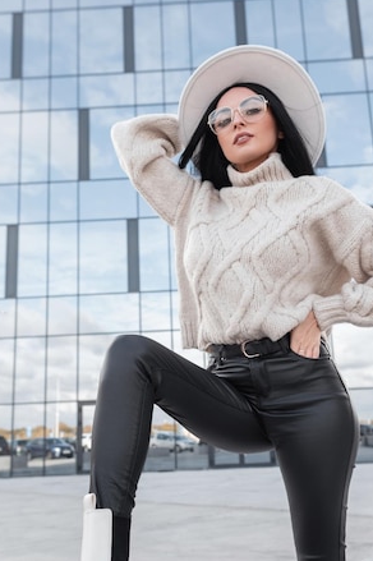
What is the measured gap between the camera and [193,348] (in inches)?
70.3

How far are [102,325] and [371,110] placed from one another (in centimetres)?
1136

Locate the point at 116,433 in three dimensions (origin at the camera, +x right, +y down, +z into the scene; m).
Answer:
(-0.16, 0.35, 1.17)

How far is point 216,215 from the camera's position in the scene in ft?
5.64

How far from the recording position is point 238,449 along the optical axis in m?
1.50

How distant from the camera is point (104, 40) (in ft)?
62.6

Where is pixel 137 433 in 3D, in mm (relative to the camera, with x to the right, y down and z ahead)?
(-114, 356, 1177)

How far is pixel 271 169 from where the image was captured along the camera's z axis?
1.72 meters

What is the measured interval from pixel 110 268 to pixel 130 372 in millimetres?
15686

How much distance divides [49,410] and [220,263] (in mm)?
15358

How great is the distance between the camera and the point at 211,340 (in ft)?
5.14

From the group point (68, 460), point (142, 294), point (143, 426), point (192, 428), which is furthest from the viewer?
point (68, 460)

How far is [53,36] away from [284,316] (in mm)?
20299

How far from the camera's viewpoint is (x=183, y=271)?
5.80ft

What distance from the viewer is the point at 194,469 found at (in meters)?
15.0

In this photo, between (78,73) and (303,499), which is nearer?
(303,499)

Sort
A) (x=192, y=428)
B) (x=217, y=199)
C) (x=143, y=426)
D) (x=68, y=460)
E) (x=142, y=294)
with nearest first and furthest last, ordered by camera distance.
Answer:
(x=143, y=426) < (x=192, y=428) < (x=217, y=199) < (x=142, y=294) < (x=68, y=460)

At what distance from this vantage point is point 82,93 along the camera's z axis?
738 inches

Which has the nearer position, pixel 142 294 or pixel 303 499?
pixel 303 499

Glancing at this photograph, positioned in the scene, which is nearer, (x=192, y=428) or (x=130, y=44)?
(x=192, y=428)

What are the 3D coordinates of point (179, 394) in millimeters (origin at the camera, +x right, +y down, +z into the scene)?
(-18, 291, 1299)

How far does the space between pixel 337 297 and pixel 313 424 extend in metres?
0.39

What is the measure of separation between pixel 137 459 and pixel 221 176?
1.06 metres
